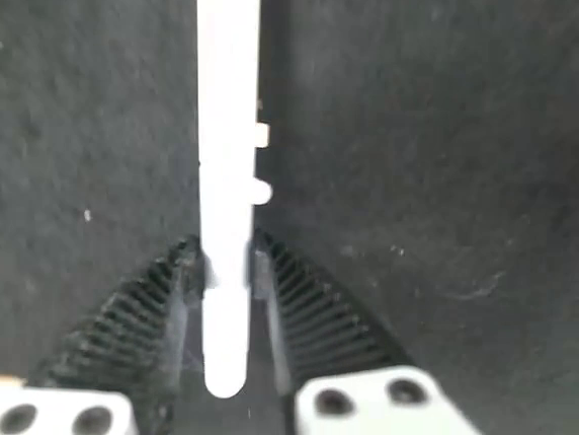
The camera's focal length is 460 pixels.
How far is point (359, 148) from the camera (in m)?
0.12
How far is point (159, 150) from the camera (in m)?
0.12
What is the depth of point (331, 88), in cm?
11.2
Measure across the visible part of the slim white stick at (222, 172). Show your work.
Actual size ≈ 1.3 cm
Edges: (199, 172), (253, 172)
Size in the image = 253 - 199 = 54 px
